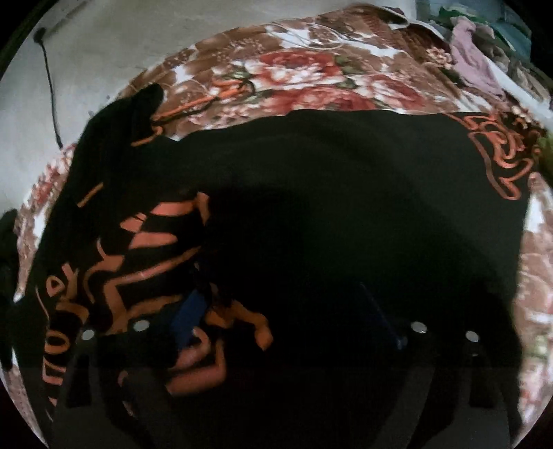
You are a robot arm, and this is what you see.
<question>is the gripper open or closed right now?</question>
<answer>Open</answer>
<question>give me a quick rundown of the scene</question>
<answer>A black garment or cloth with orange patterned areas is spread over a floral cover with reddish flowers. Dark gripper fingers reach in from the bottom, and there's a pale wall behind. Some more fabric is piled at the top right.</answer>
<question>Guess how far the floral bedspread at (311,79) is from the lens.</question>
<answer>11.7 in</answer>
<question>In this image, is the point at (178,308) over 2.1 in away from the camera? Answer yes or no.</question>
<answer>Yes</answer>
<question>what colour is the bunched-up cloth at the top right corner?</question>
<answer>Pink</answer>
